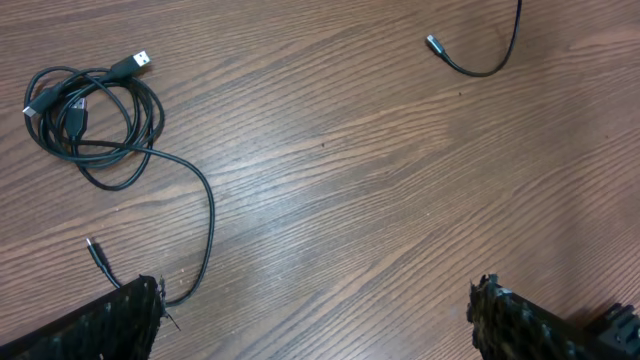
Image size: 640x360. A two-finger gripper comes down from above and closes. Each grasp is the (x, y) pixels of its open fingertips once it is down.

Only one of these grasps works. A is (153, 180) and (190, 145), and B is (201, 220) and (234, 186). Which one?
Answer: A

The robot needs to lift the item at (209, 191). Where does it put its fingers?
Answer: [[180, 182], [202, 160]]

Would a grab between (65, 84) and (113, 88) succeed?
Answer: No

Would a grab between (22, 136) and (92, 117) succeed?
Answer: Yes

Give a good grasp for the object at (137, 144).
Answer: [[84, 62], [96, 108]]

